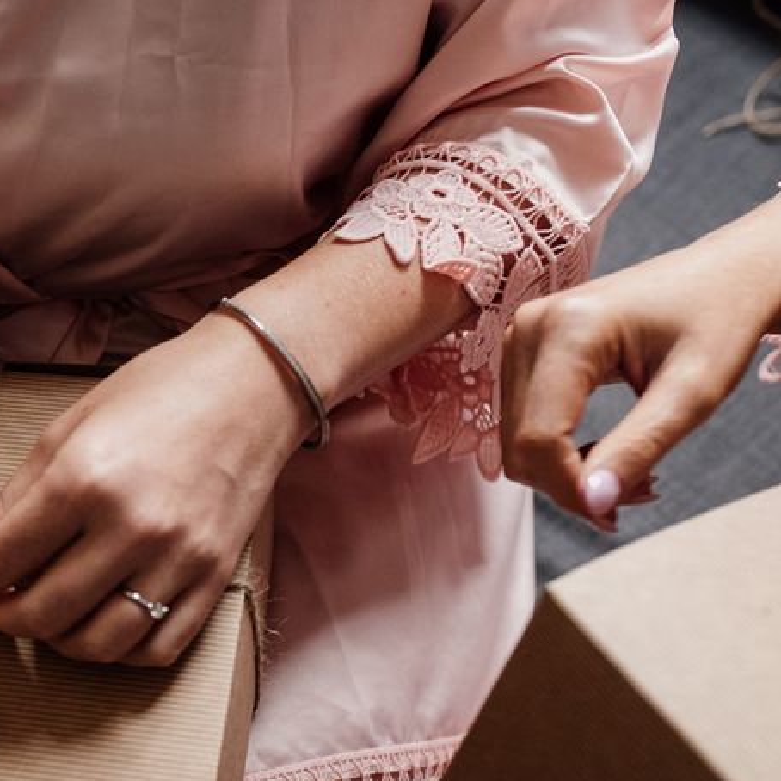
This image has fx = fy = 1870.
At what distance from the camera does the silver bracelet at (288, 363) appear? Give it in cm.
I'd estimate 68 centimeters.
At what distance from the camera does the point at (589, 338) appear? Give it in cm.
I'd estimate 62 centimeters.
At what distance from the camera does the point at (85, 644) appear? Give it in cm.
I'd estimate 64 centimeters.
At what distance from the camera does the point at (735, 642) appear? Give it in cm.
I'd estimate 56 centimeters.
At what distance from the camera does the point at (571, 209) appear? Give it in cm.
I'd estimate 70 centimeters.
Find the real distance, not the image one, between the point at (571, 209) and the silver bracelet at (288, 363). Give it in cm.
roughly 13 centimeters
